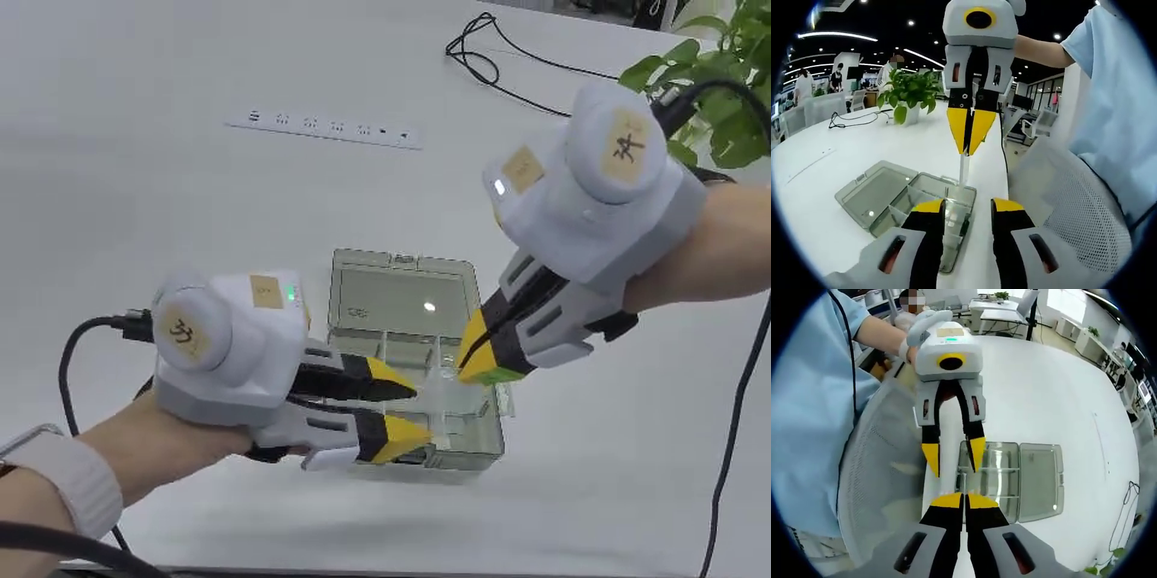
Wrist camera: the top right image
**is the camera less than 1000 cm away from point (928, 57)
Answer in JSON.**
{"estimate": true}

